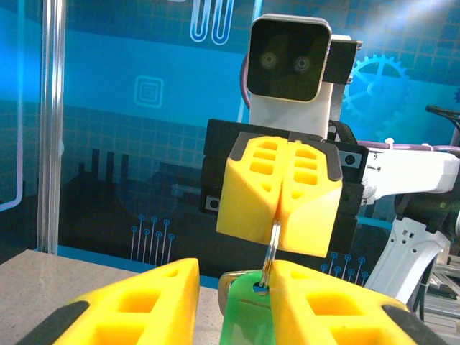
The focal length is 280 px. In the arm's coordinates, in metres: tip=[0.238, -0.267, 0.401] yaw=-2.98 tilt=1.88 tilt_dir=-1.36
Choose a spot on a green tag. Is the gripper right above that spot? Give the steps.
Green tag: pixel (248, 321)
Where the gripper would land: (228, 309)
Gap right in the picture ~ 0.007 m
Gap up in the picture ~ 0.002 m
Picture right, in the arm's axes = (cos(yaw), sin(yaw)) = (cos(-2.98), sin(-2.98)) = (-0.987, -0.161)
Picture up, in the arm's axes = (-sin(yaw), cos(yaw)) = (0.161, -0.987)
Move = gap right * picture right + gap up * picture up = 0.007 * (-0.987, -0.161) + 0.002 * (0.161, -0.987) = (-0.007, -0.003) m
New position = tip + move = (0.238, -0.267) + (-0.007, -0.003) = (0.231, -0.270) m
Distance to move = sqrt((-0.007)**2 + (-0.003)**2) = 0.008 m
Lined up (within 0.02 m)? 0.008 < 0.02, so yes
